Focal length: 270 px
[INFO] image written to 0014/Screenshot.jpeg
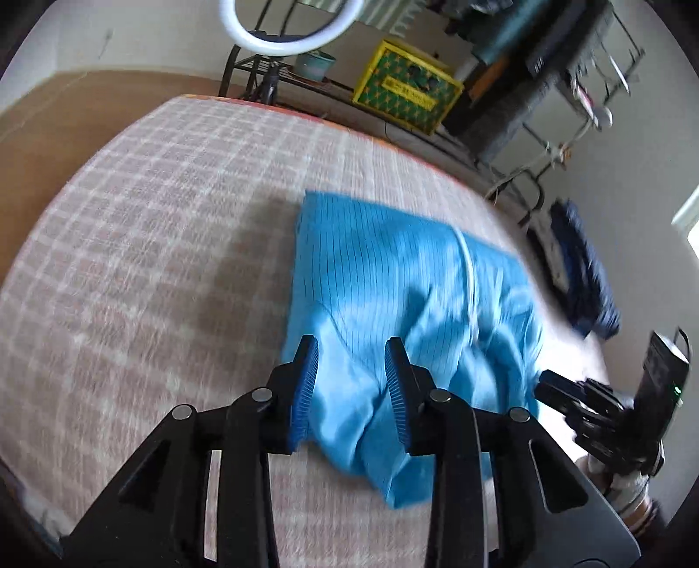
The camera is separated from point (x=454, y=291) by 0.221 m.
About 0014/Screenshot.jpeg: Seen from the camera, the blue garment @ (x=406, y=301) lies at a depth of 0.198 m.
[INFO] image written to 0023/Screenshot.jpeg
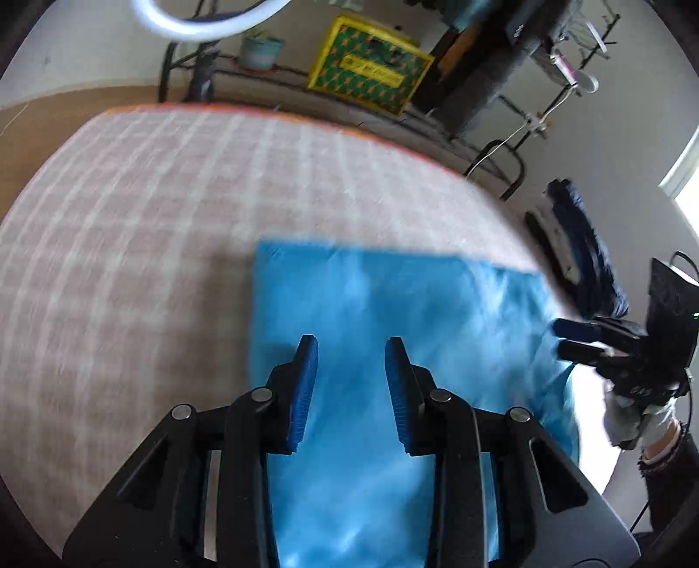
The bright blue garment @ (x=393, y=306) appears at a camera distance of 0.174 m.
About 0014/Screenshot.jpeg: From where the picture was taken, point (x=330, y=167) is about 0.355 m away.
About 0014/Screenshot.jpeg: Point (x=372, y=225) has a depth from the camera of 0.230 m.
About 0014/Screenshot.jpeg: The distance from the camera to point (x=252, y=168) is 0.297 m.
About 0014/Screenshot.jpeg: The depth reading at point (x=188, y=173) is 0.255 m.
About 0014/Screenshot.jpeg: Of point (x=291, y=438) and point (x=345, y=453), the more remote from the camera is point (x=345, y=453).
